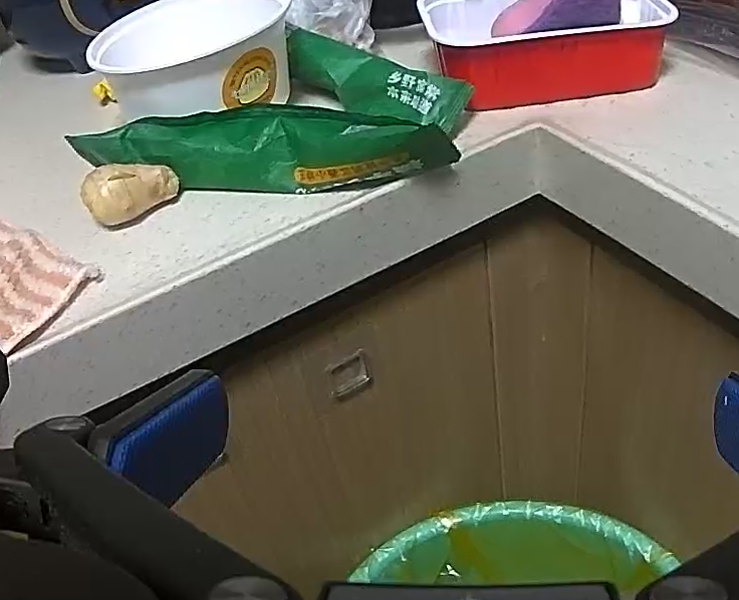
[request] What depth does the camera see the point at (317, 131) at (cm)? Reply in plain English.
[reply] From the viewpoint of this photo, the point at (317, 131) is 43.6cm away.
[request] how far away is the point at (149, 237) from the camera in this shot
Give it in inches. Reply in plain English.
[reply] The point at (149, 237) is at a depth of 17.4in.
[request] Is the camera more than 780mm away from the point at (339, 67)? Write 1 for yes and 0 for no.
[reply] 0
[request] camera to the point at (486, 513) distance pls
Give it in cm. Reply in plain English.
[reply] The point at (486, 513) appears at a camera distance of 67.7cm.
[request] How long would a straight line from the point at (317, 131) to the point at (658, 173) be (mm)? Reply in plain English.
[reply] The Euclidean distance from the point at (317, 131) to the point at (658, 173) measures 201mm.
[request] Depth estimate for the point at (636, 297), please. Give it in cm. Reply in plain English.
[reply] The point at (636, 297) lies at roughly 48.7cm from the camera.
